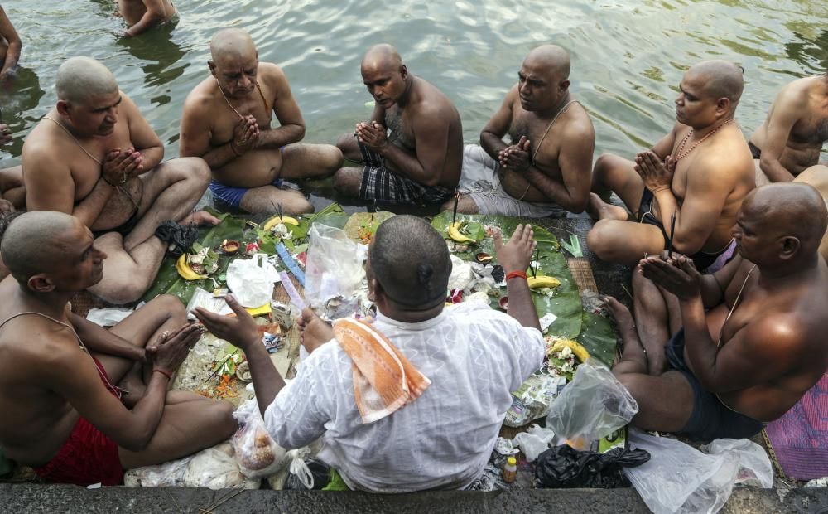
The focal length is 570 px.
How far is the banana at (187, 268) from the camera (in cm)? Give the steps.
Endpoints: (182, 254), (205, 278)
True size: about 27.0 cm
Apparent size = sqrt((205 - 182)^2 + (278 - 254)^2) = 33 px
Distance from the camera = focal length * true size / apparent size = 570 * 27.0 / 33 = 466.4 cm
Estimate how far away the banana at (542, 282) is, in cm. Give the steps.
Endpoints: (528, 282), (560, 281)
True size: about 25.5 cm
Apparent size = sqrt((560 - 528)^2 + (282 - 281)^2) = 32 px
Distance from the camera = focal length * true size / apparent size = 570 * 25.5 / 32 = 454.2 cm
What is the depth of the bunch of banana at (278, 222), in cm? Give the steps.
Endpoints: (263, 227), (298, 221)
True size: about 32.0 cm
Apparent size = sqrt((298 - 263)^2 + (227 - 221)^2) = 36 px
Distance from the camera = focal length * true size / apparent size = 570 * 32.0 / 36 = 506.7 cm
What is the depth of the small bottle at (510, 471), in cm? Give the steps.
Endpoints: (511, 456), (508, 483)
True size: about 15.4 cm
Apparent size = sqrt((511 - 508)^2 + (483 - 456)^2) = 27 px
Distance from the camera = focal length * true size / apparent size = 570 * 15.4 / 27 = 325.1 cm
